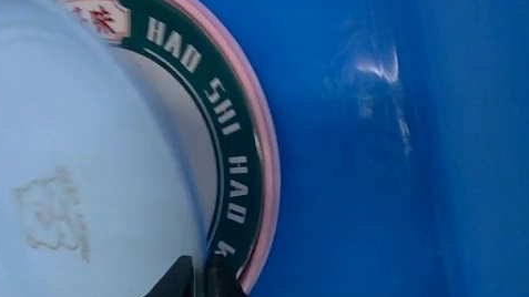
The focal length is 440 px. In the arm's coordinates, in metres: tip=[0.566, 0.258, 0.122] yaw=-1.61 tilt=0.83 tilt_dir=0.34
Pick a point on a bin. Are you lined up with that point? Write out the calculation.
Bin: pixel (408, 57)
Spot straight below the gripper: (249, 237)
Offset right in the picture ≈ 0.064 m
Offset up in the picture ≈ 0.076 m
Picture right, in the arm's axes = (cos(yaw), sin(yaw)) = (cos(-1.61), sin(-1.61)) = (-0.039, -0.999)
Picture up, in the arm's axes = (-sin(yaw), cos(yaw)) = (0.999, -0.039)
Move = offset right × picture right + offset up × picture up = 0.064 × (-0.039, -0.999) + 0.076 × (0.999, -0.039) = (0.073, -0.067) m
Goal = tip + move = (0.566, 0.258) + (0.073, -0.067) = (0.639, 0.191) m
Distance to move = √(0.073² + (-0.067)²) = 0.099 m
Lined up (within 0.02 m)? 0.099 ≥ 0.02, so no
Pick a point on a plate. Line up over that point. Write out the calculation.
Plate: pixel (186, 54)
Spot straight below the gripper: (249, 237)
Offset right in the picture ≈ -0.024 m
Offset up in the picture ≈ 0.079 m
Picture right, in the arm's axes = (cos(yaw), sin(yaw)) = (cos(-1.61), sin(-1.61)) = (-0.039, -0.999)
Picture up, in the arm's axes = (-sin(yaw), cos(yaw)) = (0.999, -0.039)
Move = offset right × picture right + offset up × picture up = -0.024 × (-0.039, -0.999) + 0.079 × (0.999, -0.039) = (0.080, 0.021) m
Goal = tip + move = (0.566, 0.258) + (0.080, 0.021) = (0.646, 0.279) m
Distance to move = √(0.080² + 0.021²) = 0.083 m
Lined up before moving (within 0.02 m)? 0.083 ≥ 0.02, so no
